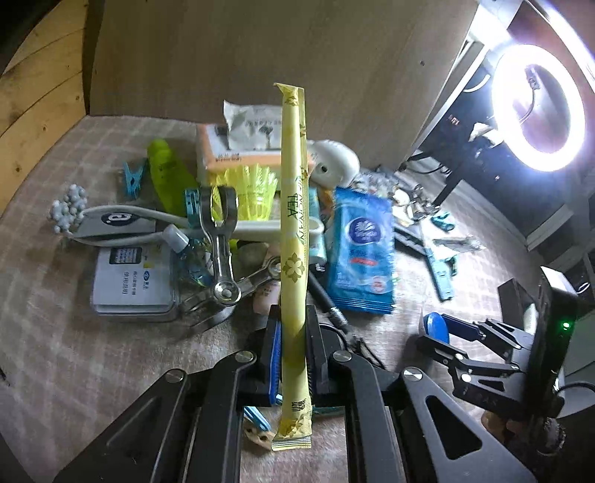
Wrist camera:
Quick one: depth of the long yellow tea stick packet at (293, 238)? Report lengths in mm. 112 mm
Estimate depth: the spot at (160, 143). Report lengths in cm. 19.6 cm
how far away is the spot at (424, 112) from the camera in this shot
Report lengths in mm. 255 mm
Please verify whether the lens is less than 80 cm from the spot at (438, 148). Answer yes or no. yes
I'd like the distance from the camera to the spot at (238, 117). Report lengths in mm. 210 mm
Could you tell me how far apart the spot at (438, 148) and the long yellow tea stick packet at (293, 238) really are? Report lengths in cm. 51.1 cm
